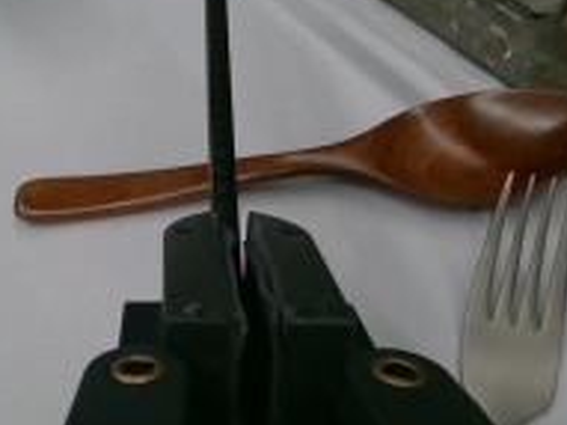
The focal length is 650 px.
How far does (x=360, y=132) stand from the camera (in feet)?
0.753

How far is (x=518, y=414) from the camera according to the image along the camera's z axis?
174 millimetres

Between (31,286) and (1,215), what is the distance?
0.110ft

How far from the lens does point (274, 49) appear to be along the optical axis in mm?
255

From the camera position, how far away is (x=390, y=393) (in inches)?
2.75

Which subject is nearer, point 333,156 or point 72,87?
point 333,156

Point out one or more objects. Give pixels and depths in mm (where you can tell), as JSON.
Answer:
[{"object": "metal fork", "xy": [515, 304], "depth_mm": 191}, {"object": "brown wooden spoon", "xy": [369, 156], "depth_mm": 209}, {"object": "thin black chopstick", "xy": [218, 54]}]

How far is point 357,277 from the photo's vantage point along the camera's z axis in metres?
0.198

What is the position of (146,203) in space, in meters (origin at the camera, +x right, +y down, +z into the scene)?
(-0.045, -0.003, 0.209)

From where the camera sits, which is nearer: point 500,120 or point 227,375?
point 227,375

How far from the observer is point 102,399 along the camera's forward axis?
0.063m

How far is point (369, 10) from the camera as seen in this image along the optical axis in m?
0.265

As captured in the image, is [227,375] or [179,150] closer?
[227,375]

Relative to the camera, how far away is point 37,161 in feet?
0.747

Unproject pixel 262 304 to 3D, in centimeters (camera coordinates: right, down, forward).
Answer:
(-0.3, 1.2, 8.8)

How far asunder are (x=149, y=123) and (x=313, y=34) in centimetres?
7.4

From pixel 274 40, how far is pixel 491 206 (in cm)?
10.5

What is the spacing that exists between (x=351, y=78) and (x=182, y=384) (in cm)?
19.2
